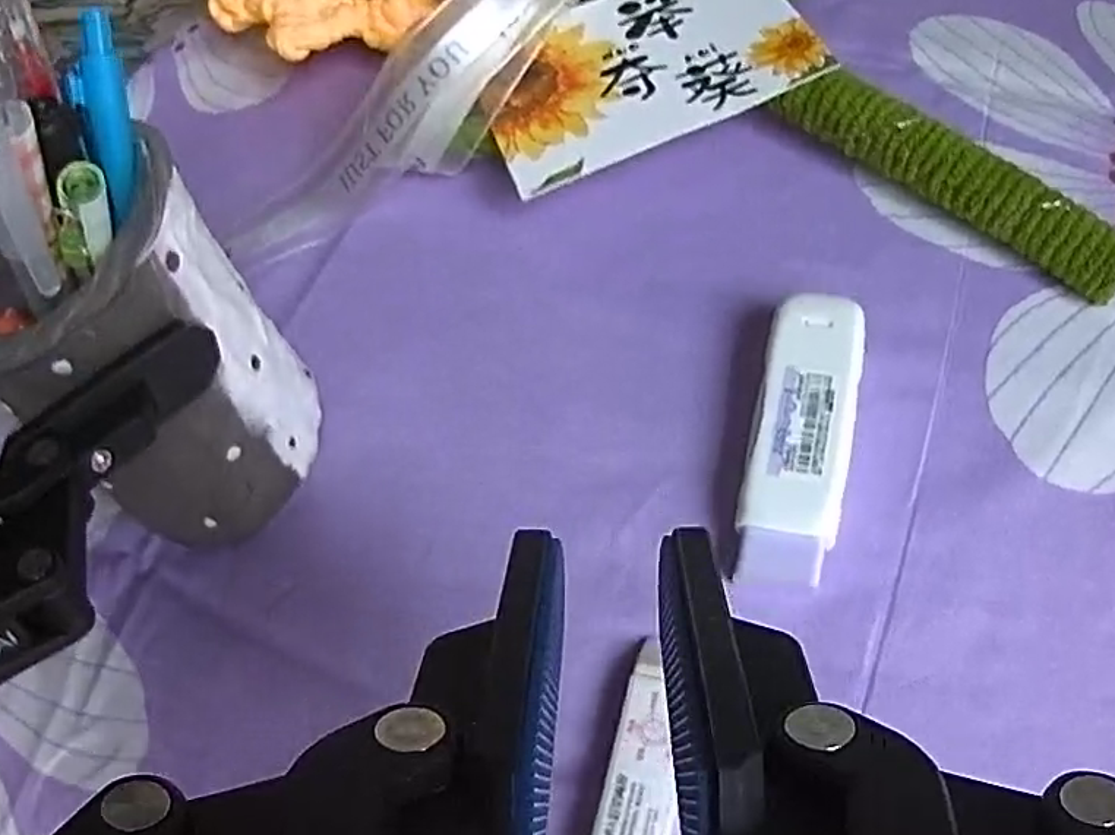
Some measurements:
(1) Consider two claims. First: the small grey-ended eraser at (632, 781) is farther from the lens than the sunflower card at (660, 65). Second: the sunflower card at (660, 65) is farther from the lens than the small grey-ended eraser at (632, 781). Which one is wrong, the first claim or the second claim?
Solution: the first claim
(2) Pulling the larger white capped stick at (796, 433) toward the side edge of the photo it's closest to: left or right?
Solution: right
